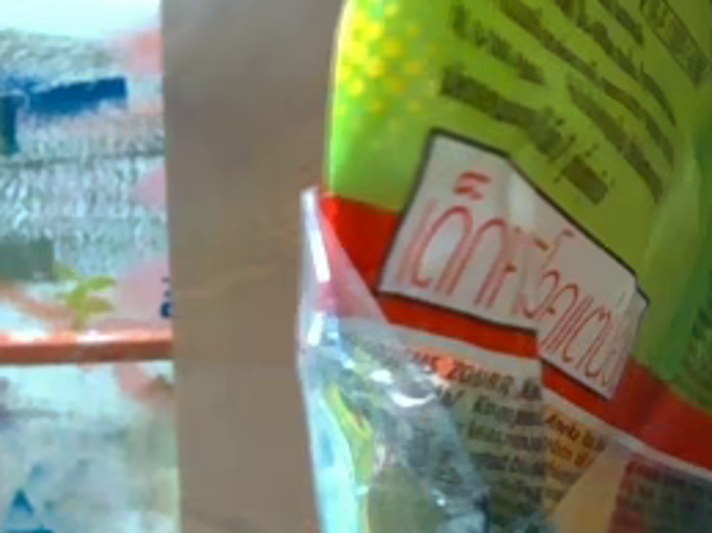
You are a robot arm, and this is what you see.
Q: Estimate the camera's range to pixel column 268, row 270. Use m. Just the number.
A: 0.62
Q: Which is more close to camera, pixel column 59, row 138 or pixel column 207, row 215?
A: pixel column 207, row 215
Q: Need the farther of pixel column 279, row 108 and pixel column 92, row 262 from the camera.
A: pixel column 92, row 262
